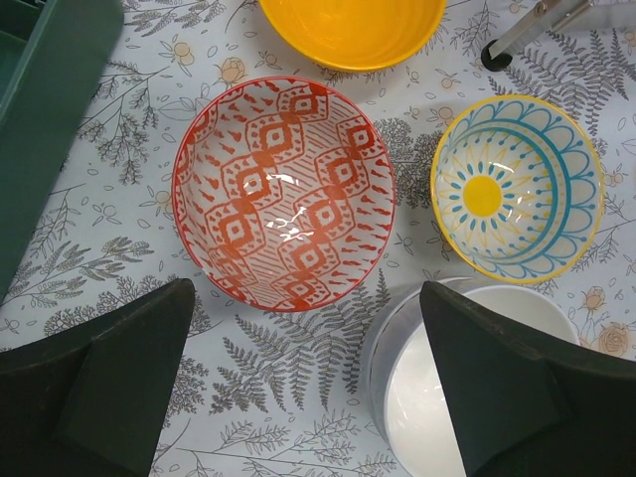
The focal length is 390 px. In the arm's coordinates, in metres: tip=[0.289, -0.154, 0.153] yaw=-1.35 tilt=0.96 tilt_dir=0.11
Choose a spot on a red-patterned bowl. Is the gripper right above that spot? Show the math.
Red-patterned bowl: at (283, 193)
Going straight down, the gripper lands at: (288, 283)
Offset right in the picture ≈ -0.002 m
Offset up in the picture ≈ 0.055 m
Picture right, in the arm's axes = (cos(yaw), sin(yaw)) = (cos(-1.35), sin(-1.35)) = (0.219, -0.976)
Picture up, in the arm's axes = (-sin(yaw), cos(yaw)) = (0.976, 0.219)
Move = offset right · picture right + offset up · picture up = -0.002 · (0.219, -0.976) + 0.055 · (0.976, 0.219) = (0.053, 0.014) m
Target = tip + move = (0.289, -0.154) + (0.053, 0.014) = (0.342, -0.140) m
Distance to move = √(0.053² + 0.014²) = 0.055 m
Lined up (within 0.02 m)? 0.055 ≥ 0.02, so no
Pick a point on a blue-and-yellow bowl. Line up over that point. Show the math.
Blue-and-yellow bowl: at (518, 176)
Going straight down, the gripper lands at: (288, 283)
Offset right in the picture ≈ 0.178 m
Offset up in the picture ≈ 0.079 m
Picture right, in the arm's axes = (cos(yaw), sin(yaw)) = (cos(-1.35), sin(-1.35)) = (0.219, -0.976)
Picture up, in the arm's axes = (-sin(yaw), cos(yaw)) = (0.976, 0.219)
Move = offset right · picture right + offset up · picture up = 0.178 · (0.219, -0.976) + 0.079 · (0.976, 0.219) = (0.116, -0.156) m
Target = tip + move = (0.289, -0.154) + (0.116, -0.156) = (0.405, -0.310) m
Distance to move = √(0.116² + (-0.156)²) = 0.194 m
Lined up already (within 0.02 m)? 0.194 ≥ 0.02, so no
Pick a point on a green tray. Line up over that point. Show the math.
Green tray: at (56, 42)
Going straight down, the gripper lands at: (288, 283)
Offset right in the picture ≈ -0.124 m
Offset up in the picture ≈ 0.125 m
Picture right, in the arm's axes = (cos(yaw), sin(yaw)) = (cos(-1.35), sin(-1.35)) = (0.219, -0.976)
Picture up, in the arm's axes = (-sin(yaw), cos(yaw)) = (0.976, 0.219)
Move = offset right · picture right + offset up · picture up = -0.124 · (0.219, -0.976) + 0.125 · (0.976, 0.219) = (0.095, 0.148) m
Target = tip + move = (0.289, -0.154) + (0.095, 0.148) = (0.384, -0.006) m
Distance to move = √(0.095² + 0.148²) = 0.176 m
Lined up already (within 0.02 m)? 0.176 ≥ 0.02, so no
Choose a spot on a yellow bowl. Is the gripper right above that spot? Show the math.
Yellow bowl: at (350, 35)
Going straight down, the gripper lands at: (288, 283)
Offset right in the picture ≈ 0.047 m
Offset up in the picture ≈ 0.177 m
Picture right, in the arm's axes = (cos(yaw), sin(yaw)) = (cos(-1.35), sin(-1.35)) = (0.219, -0.976)
Picture up, in the arm's axes = (-sin(yaw), cos(yaw)) = (0.976, 0.219)
Move = offset right · picture right + offset up · picture up = 0.047 · (0.219, -0.976) + 0.177 · (0.976, 0.219) = (0.183, -0.007) m
Target = tip + move = (0.289, -0.154) + (0.183, -0.007) = (0.472, -0.161) m
Distance to move = √(0.183² + (-0.007)²) = 0.183 m
Lined up (within 0.02 m)? 0.183 ≥ 0.02, so no
